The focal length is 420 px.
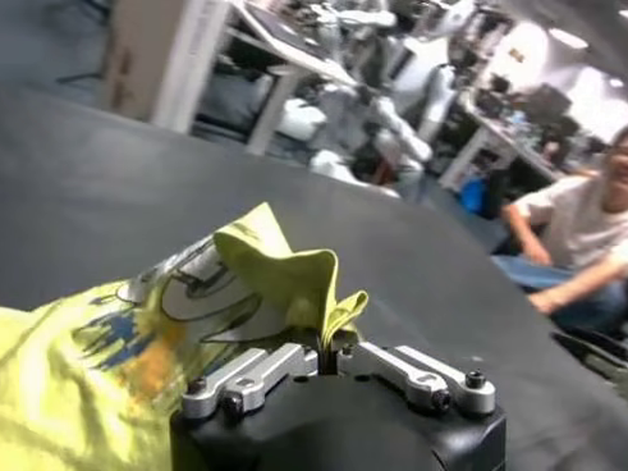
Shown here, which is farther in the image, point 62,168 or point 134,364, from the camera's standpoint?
point 62,168

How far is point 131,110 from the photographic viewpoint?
4.388 ft

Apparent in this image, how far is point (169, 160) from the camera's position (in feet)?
1.709

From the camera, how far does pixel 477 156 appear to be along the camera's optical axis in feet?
13.799

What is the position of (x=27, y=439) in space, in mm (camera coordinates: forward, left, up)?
(206, 144, -102)

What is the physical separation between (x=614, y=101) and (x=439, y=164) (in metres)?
2.569

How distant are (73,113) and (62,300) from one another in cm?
30.2

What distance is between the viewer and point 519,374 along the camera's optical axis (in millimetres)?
571

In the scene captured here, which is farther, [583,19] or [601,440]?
[583,19]

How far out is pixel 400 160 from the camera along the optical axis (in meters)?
2.306

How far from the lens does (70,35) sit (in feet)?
8.619

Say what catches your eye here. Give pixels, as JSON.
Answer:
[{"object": "pinched cloth", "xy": [293, 277]}]

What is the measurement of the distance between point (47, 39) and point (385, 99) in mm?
2060

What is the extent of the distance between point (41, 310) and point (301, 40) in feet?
5.010

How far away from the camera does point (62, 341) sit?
251 millimetres

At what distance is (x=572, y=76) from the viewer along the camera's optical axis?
5237mm

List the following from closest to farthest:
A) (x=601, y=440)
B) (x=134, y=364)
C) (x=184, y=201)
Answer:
(x=134, y=364)
(x=184, y=201)
(x=601, y=440)

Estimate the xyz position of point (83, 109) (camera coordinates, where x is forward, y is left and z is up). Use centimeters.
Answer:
(50.7, 28.3, 15.4)
